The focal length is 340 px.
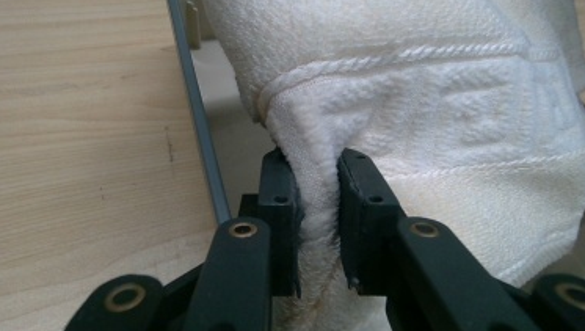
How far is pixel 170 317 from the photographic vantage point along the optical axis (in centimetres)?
6.0

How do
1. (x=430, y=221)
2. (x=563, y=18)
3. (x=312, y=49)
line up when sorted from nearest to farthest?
(x=430, y=221), (x=312, y=49), (x=563, y=18)

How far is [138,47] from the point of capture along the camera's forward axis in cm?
26.8

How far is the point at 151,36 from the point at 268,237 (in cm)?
26.8

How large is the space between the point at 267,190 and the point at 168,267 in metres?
0.13

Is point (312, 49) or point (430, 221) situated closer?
point (430, 221)

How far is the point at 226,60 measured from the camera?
274mm

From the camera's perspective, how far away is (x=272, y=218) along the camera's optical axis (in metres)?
0.08

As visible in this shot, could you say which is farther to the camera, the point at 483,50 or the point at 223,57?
the point at 223,57

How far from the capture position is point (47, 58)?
245 millimetres

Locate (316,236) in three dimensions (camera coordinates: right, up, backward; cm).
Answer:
(0.6, -2.0, -9.5)

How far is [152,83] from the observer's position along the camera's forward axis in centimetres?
25.0

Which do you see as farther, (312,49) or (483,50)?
(483,50)

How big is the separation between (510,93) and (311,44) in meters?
0.09

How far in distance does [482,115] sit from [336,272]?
85 mm

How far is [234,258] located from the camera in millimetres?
61

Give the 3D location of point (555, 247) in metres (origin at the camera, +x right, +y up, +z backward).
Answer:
(0.104, -0.032, -0.138)

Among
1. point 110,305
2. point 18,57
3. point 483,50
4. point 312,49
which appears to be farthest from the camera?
point 18,57

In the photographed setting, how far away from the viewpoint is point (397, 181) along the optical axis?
120 mm

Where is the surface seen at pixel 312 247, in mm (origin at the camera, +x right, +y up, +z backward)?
(6, -23, -95)

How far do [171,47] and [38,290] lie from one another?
0.640 feet

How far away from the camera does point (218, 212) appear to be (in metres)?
0.10

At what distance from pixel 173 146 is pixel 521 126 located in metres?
0.19
